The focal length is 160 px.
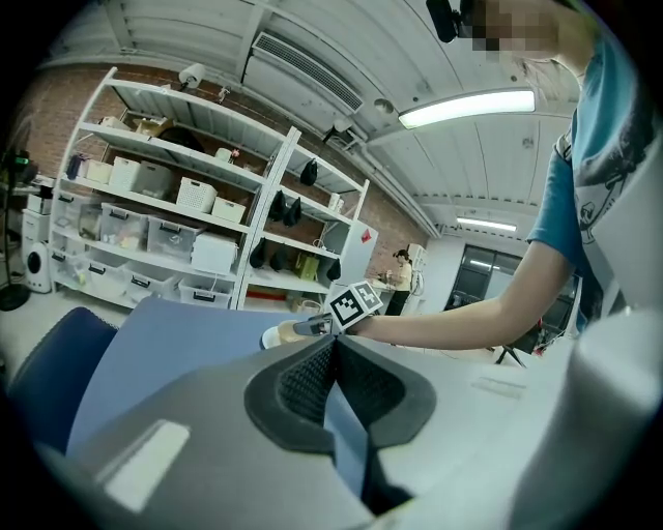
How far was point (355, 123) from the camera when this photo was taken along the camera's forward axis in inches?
63.19

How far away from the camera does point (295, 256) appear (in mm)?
2086

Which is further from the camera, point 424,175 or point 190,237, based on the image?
point 424,175

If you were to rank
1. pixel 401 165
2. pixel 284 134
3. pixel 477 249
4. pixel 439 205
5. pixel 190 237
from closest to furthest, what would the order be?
pixel 190 237 < pixel 284 134 < pixel 401 165 < pixel 439 205 < pixel 477 249

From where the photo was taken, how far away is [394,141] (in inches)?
73.36

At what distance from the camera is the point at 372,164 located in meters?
2.13

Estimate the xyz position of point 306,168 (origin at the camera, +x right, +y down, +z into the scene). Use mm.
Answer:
(-241, -829, 1241)

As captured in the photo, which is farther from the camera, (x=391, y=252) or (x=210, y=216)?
(x=391, y=252)

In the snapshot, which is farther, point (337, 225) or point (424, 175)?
point (424, 175)

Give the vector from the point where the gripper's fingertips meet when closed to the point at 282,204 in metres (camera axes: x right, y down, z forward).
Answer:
(-0.426, -0.529, 1.090)

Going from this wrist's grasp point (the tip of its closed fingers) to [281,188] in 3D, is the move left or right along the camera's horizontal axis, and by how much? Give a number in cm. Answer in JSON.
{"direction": "left", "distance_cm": 44.6}

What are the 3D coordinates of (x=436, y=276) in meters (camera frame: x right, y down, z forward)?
(3.038, 0.423, 4.133)

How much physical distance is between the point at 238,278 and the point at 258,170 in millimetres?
1277

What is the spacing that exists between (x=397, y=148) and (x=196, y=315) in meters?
2.86

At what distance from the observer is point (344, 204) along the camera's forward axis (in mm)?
2419

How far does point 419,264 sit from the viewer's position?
12.575ft

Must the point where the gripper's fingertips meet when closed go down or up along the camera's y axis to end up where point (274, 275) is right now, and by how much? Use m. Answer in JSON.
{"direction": "down", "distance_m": 0.085}

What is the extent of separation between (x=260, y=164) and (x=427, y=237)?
4788mm

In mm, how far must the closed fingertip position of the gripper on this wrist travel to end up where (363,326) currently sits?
192

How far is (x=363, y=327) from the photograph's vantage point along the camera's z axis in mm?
283

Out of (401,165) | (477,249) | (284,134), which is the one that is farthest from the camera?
(477,249)

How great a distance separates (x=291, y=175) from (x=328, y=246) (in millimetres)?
1045

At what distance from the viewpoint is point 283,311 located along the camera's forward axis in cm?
177.3

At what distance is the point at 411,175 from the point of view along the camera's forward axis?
99.45 inches

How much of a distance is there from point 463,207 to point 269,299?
3650 millimetres

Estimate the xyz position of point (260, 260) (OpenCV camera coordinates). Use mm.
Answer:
(-606, -19, 1231)

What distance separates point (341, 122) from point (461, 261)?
457.7 centimetres
